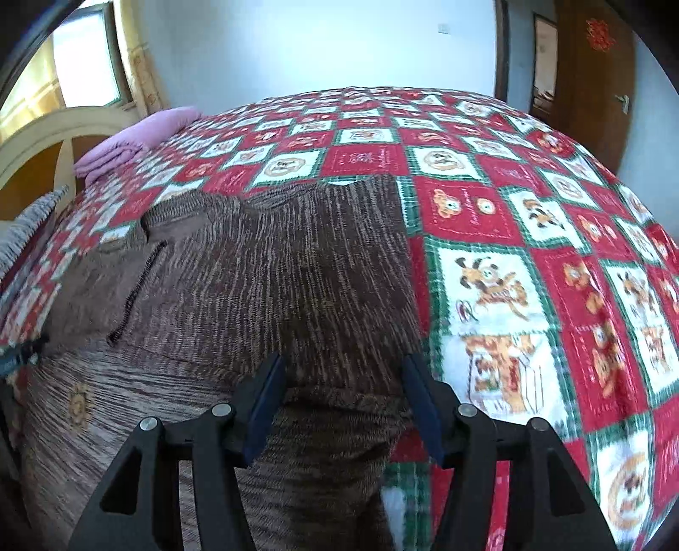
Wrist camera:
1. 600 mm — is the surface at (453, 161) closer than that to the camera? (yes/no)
yes
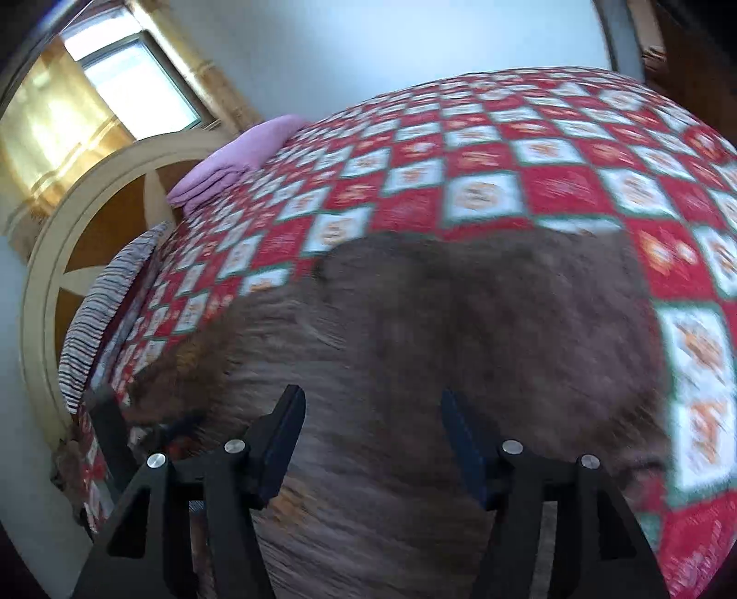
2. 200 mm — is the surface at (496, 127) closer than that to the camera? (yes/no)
no
